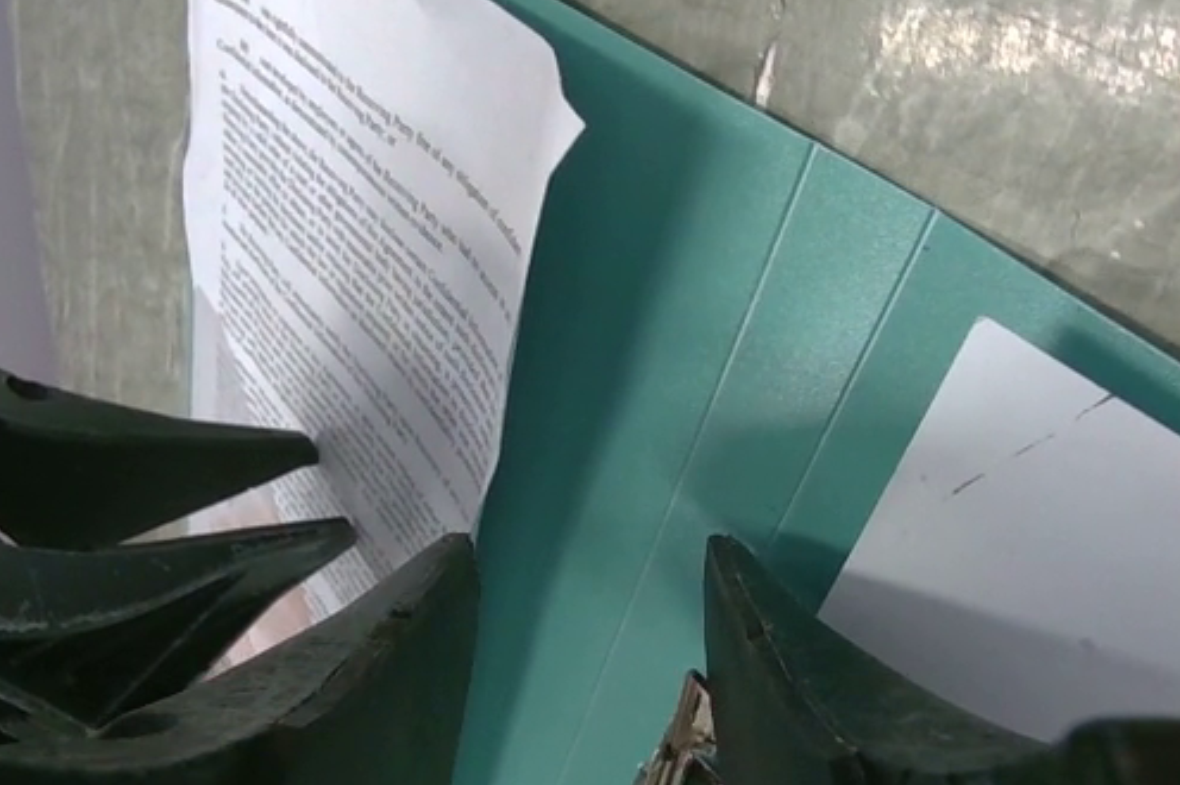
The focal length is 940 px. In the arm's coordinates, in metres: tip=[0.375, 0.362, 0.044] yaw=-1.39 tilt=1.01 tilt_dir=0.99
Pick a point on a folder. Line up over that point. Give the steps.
Folder: at (748, 310)
Where the gripper would land: (689, 527)
Gap right in the picture ~ 0.012 m
Gap up in the picture ~ 0.039 m
Picture right, in the arm's axes = (cos(yaw), sin(yaw)) = (cos(-1.39), sin(-1.39)) = (0.180, -0.984)
Picture up, in the arm's axes = (-sin(yaw), cos(yaw)) = (0.984, 0.180)
Move = gap right * picture right + gap up * picture up = 0.012 * (0.180, -0.984) + 0.039 * (0.984, 0.180) = (0.041, -0.005) m
Target = tip + move = (0.375, 0.362) + (0.041, -0.005) = (0.416, 0.357) m
Distance to move = sqrt(0.041**2 + (-0.005)**2) = 0.041 m
Already lined up (within 0.02 m)? 0.041 >= 0.02, so no
